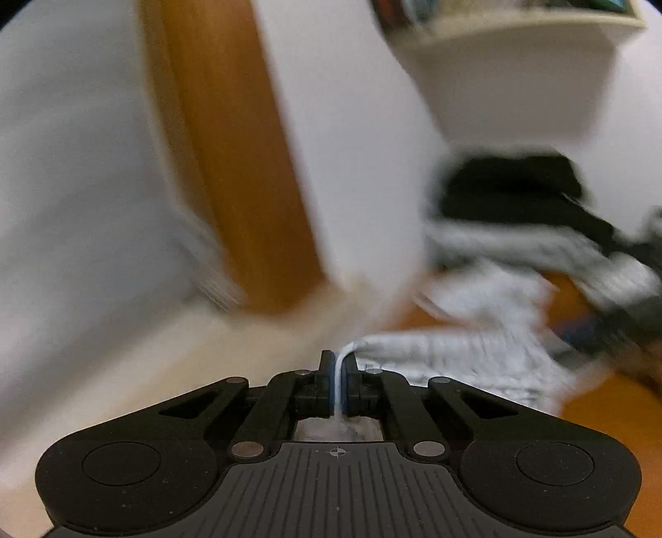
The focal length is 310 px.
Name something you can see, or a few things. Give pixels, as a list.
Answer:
- patterned garment (463, 352)

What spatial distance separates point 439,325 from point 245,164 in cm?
31.9

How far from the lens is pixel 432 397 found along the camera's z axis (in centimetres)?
8.6

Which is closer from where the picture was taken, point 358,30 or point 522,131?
point 358,30

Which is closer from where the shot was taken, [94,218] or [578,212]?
[94,218]

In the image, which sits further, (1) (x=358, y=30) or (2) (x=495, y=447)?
(1) (x=358, y=30)

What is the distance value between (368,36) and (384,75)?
8.1 cm

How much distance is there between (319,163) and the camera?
1.091 ft

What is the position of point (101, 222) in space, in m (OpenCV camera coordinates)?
(-0.202, -0.051, 0.202)

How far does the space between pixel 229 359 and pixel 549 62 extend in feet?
2.779

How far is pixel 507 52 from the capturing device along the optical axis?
0.484m

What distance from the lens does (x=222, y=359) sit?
0.828 feet

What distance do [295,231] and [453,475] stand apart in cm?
25.2

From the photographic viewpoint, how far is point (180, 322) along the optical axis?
303 mm

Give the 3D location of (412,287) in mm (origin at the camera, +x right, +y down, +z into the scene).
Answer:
(130, 8, 513)

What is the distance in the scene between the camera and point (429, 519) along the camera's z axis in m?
0.039

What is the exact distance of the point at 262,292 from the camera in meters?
0.291

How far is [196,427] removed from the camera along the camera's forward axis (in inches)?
2.59
